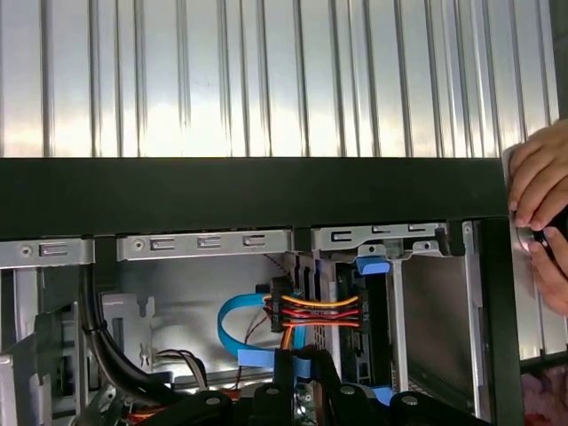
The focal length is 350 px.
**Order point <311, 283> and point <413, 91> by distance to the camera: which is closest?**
point <311, 283>

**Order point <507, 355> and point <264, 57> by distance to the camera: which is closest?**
point <507, 355>

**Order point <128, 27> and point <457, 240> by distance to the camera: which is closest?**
point <457, 240>

